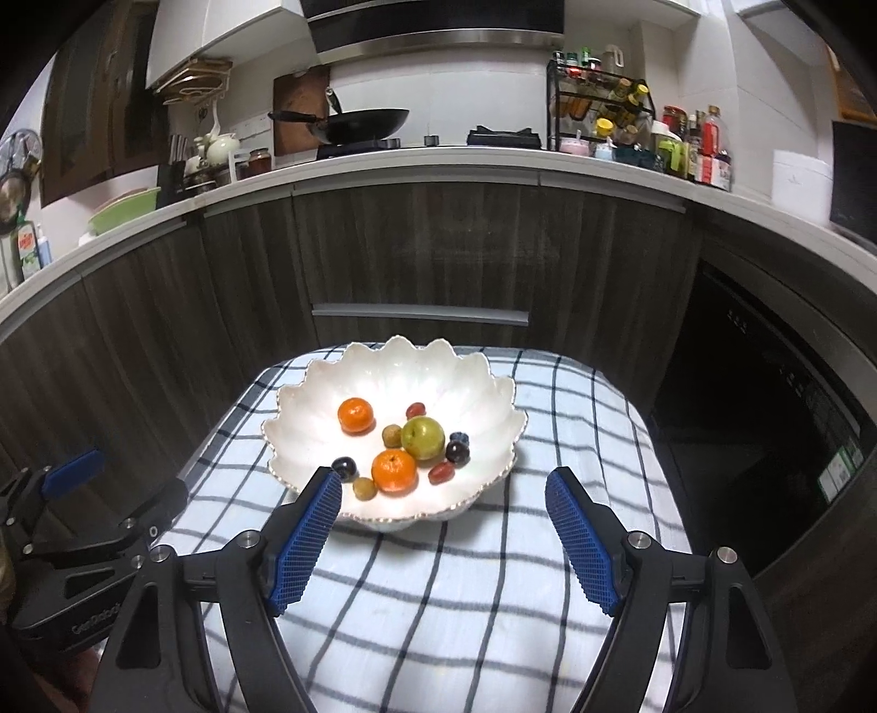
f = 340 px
required jaw opening for the green apple at (422, 437) (cm): 4.7
estimated 3D distance, the green apple at (422, 437) to the white scalloped bowl at (307, 406) (cm): 16.1
closer: the green apple at (422, 437) or the white scalloped bowl at (307, 406): green apple
